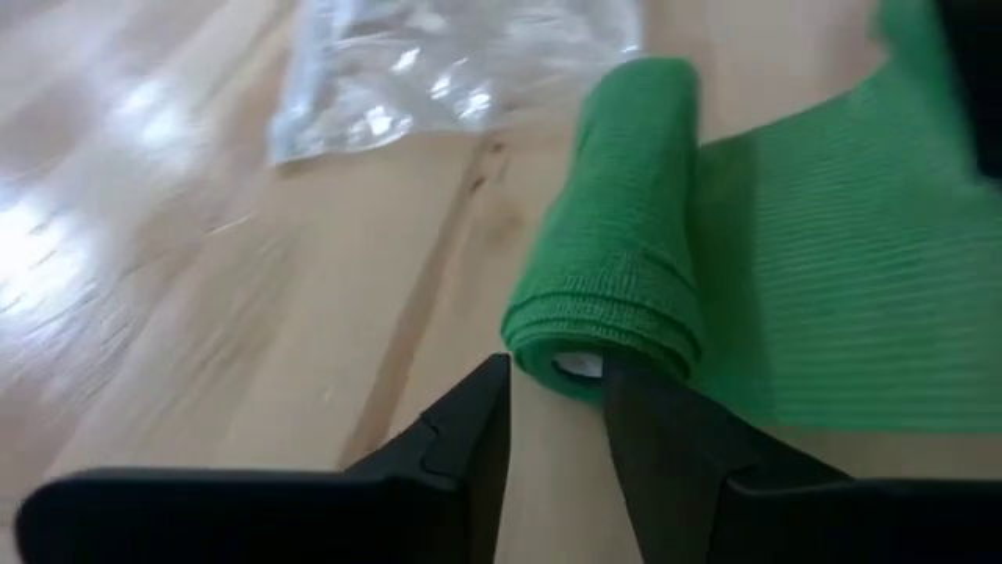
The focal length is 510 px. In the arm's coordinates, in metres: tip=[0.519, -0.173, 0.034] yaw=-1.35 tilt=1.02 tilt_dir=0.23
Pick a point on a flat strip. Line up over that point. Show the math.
Flat strip: at (830, 282)
Spot straight below the gripper: (549, 387)
Offset right in the image ≈ 0.075 m
Offset up in the image ≈ 0.028 m
Image right, in the arm's axes = (cos(yaw), sin(yaw)) = (cos(-1.35), sin(-1.35)) = (0.219, -0.976)
Image up, in the arm's axes = (-sin(yaw), cos(yaw)) = (0.976, 0.219)
Move = offset right × image right + offset up × image up = 0.075 × (0.219, -0.976) + 0.028 × (0.976, 0.219) = (0.044, -0.067) m
Goal = tip + move = (0.519, -0.173) + (0.044, -0.067) = (0.563, -0.240) m
Distance to move = √(0.044² + (-0.067)²) = 0.080 m
Lined up before the move (within 0.02 m)? 0.080 ≥ 0.02, so no
